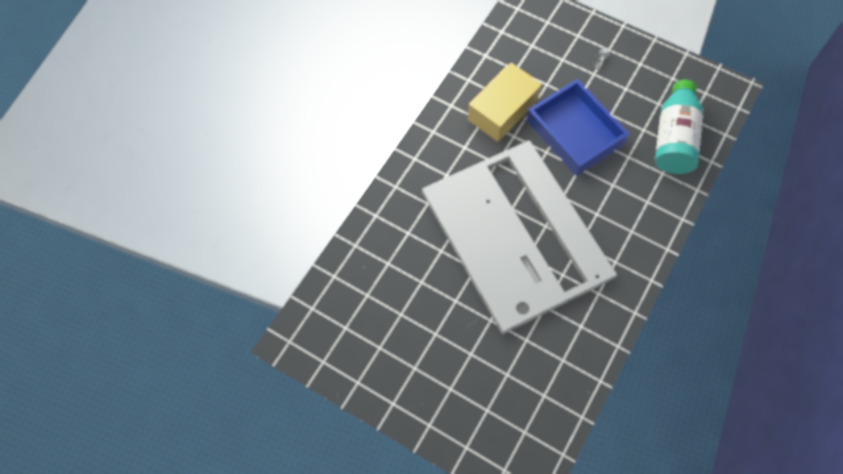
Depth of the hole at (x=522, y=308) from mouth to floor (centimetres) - 1.1 cm
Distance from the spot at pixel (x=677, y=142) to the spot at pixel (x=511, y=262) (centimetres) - 26.0 cm
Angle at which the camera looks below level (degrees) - 66°
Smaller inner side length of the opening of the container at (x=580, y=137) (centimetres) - 7.5 cm
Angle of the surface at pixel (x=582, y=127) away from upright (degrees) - 90°
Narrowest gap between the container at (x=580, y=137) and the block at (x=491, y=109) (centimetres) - 0.8 cm
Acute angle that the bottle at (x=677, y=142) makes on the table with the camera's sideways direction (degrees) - 77°
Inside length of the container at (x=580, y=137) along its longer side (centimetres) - 9.7 cm
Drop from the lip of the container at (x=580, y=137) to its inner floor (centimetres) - 2.3 cm
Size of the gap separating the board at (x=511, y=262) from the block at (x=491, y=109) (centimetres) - 2.3 cm
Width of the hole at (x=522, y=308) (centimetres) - 1.7 cm
